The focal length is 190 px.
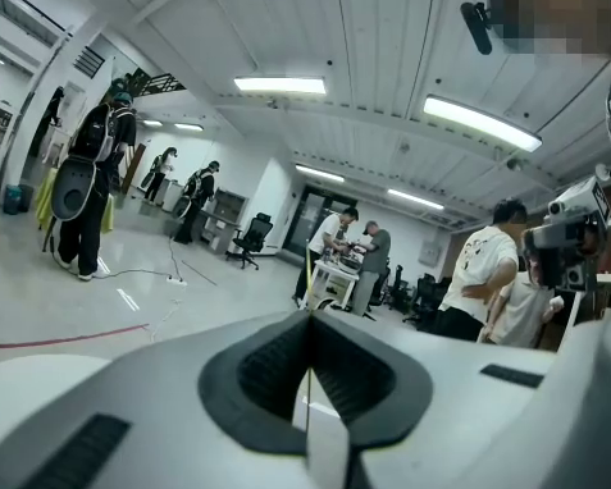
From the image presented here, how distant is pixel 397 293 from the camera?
453.0 cm

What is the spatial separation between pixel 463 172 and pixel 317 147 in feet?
8.85

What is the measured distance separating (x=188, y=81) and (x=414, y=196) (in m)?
4.48

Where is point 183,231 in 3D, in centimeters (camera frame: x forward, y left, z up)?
(309.6, 214.9, 19.5)

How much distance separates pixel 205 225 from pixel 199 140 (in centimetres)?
210.0

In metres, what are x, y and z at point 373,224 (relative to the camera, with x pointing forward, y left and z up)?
(2.878, -1.048, 0.294)

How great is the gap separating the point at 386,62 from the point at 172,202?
14.739ft

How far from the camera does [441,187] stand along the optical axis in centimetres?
321.2

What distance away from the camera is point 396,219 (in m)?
4.13

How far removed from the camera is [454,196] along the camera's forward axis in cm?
333.0

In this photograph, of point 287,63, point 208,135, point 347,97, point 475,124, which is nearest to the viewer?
point 475,124

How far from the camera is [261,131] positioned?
11.599 feet

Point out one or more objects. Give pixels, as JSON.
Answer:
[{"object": "spoon", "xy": [310, 283]}]

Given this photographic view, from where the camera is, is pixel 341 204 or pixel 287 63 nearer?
pixel 287 63

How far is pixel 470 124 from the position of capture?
1193 mm

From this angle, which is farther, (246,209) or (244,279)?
(246,209)

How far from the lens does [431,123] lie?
1817 millimetres

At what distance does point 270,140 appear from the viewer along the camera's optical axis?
11.480ft
